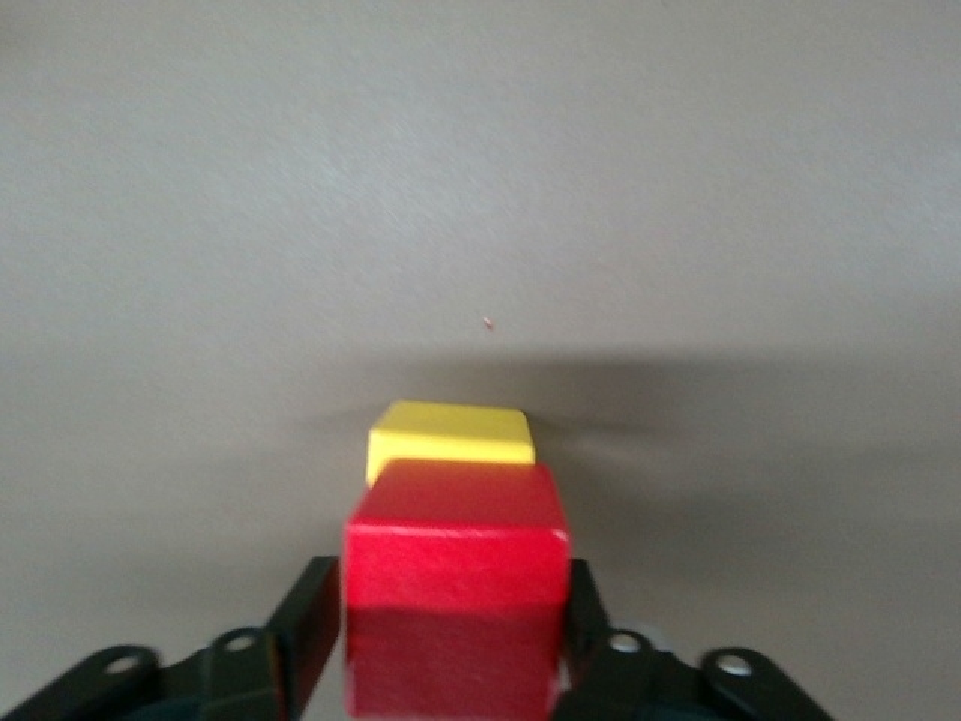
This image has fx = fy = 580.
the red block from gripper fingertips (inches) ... 1.5
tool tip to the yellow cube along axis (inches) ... 0.6
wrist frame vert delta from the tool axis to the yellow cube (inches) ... up 1.6
